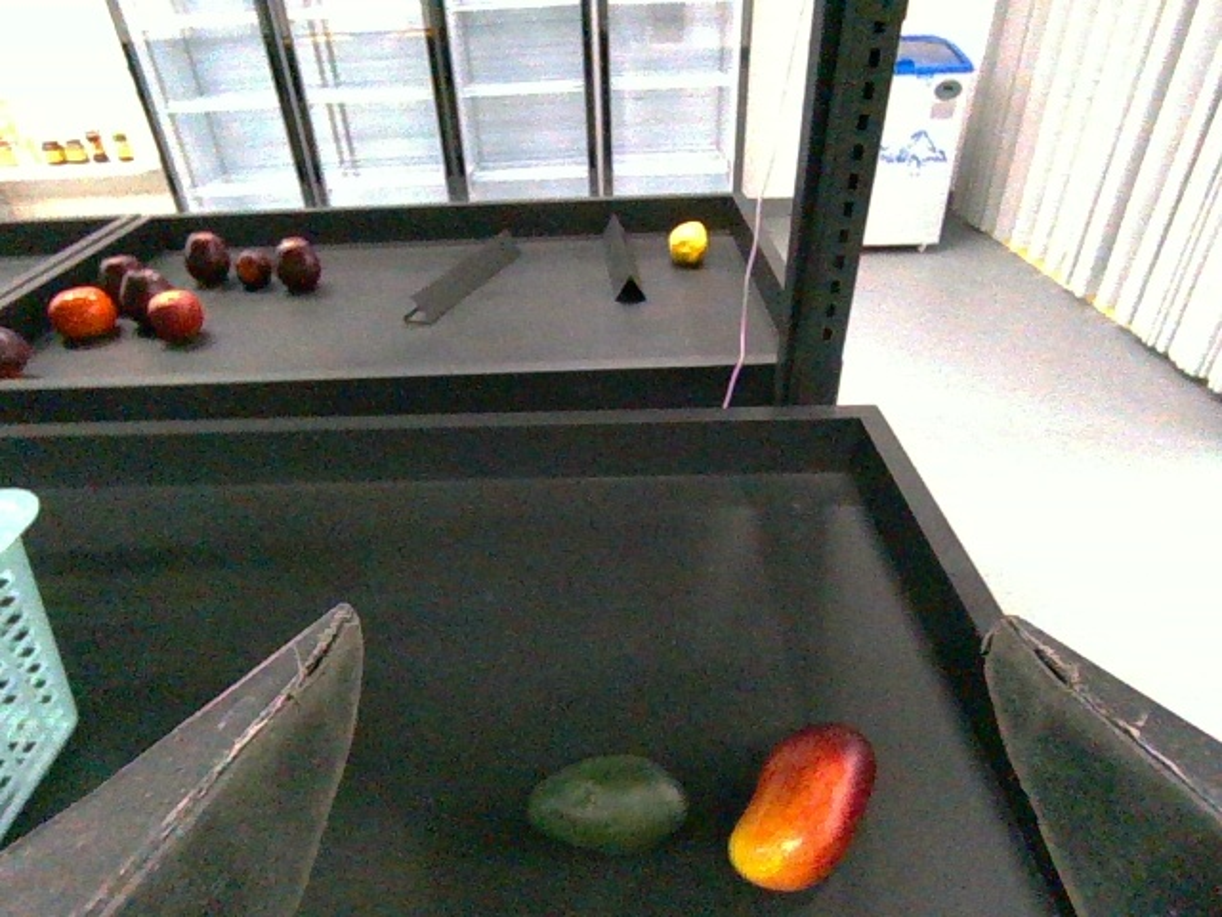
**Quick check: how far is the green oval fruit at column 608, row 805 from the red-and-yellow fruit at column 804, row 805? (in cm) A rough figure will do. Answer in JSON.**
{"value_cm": 12}

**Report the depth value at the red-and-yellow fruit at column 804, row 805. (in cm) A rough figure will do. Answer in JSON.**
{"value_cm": 45}

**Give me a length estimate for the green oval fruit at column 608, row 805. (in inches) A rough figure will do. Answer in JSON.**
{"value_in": 4}

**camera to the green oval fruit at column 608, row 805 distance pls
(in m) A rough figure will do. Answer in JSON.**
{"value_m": 0.46}

